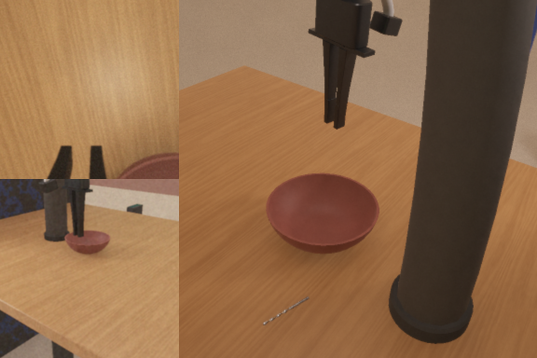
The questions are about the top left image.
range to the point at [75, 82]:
213 mm
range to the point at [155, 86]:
209 mm
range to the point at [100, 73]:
209 mm
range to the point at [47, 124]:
224 mm
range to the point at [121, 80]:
210 mm
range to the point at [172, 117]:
214 mm
